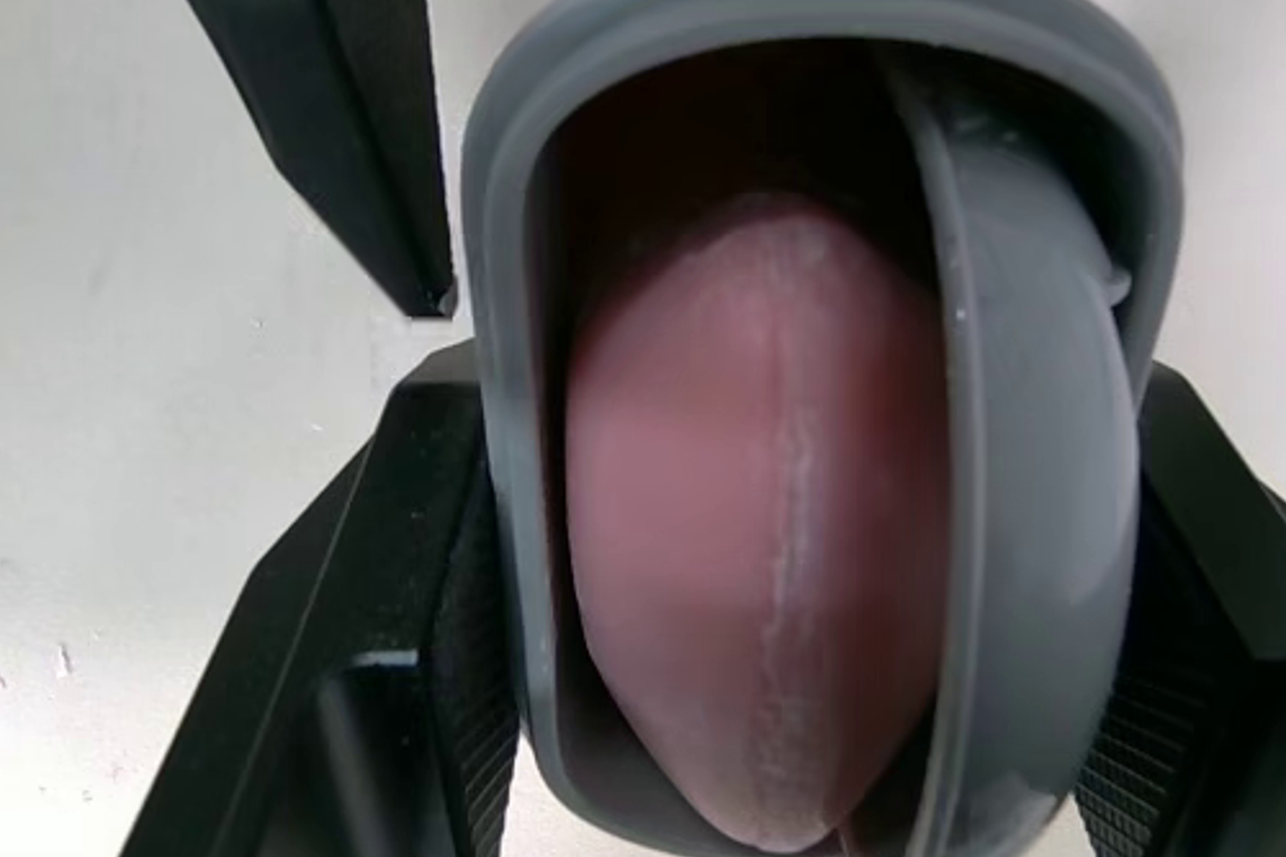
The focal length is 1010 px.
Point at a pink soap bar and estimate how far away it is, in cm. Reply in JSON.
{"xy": [762, 536], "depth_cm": 5.5}
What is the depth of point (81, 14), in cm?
13.6
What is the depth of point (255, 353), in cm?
13.9
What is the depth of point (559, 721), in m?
0.066
